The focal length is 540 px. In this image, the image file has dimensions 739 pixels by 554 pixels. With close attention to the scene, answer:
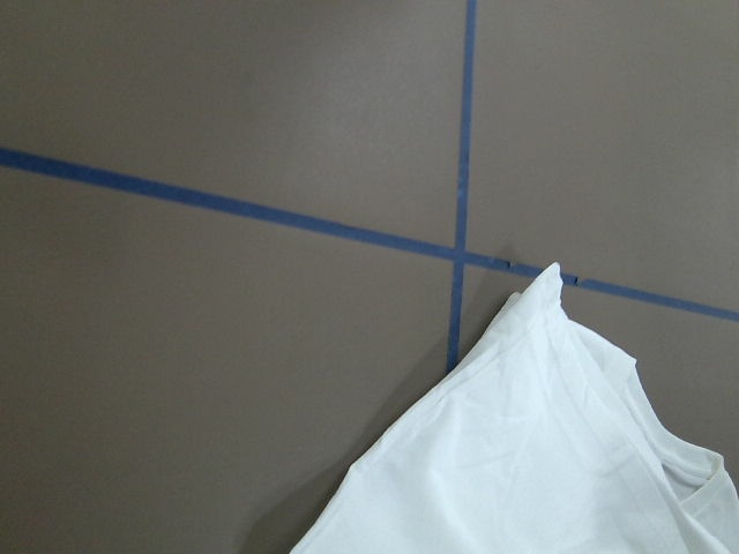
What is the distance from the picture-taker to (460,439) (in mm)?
384

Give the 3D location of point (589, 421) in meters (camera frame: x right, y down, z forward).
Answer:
(0.179, 0.116, 0.439)

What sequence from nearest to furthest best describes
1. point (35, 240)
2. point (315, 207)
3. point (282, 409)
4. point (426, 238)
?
point (35, 240)
point (282, 409)
point (315, 207)
point (426, 238)

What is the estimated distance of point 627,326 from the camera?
49.5 centimetres

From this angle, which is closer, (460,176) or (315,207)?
(315,207)

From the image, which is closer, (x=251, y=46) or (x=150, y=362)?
(x=150, y=362)

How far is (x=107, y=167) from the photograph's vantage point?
1.008 feet

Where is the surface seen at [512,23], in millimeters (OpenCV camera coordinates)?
(123, -222, 464)

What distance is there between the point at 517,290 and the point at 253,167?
0.744 feet

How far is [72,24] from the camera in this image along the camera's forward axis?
307 mm

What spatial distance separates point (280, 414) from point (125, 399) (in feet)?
0.29

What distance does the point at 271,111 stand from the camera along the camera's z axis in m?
0.35

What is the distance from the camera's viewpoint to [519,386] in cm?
40.7

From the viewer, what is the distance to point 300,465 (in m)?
0.34

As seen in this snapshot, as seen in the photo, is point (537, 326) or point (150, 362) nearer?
point (150, 362)

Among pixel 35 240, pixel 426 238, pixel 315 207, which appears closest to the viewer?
pixel 35 240

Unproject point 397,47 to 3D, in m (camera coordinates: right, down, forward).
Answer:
(0.021, -0.176, 0.406)

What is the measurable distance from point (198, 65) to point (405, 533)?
1.092 feet

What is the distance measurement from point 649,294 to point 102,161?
475 mm

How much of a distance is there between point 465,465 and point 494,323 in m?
0.11

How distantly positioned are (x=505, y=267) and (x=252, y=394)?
22.1 cm

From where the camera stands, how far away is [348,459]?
353mm

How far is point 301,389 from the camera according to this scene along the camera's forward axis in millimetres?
343
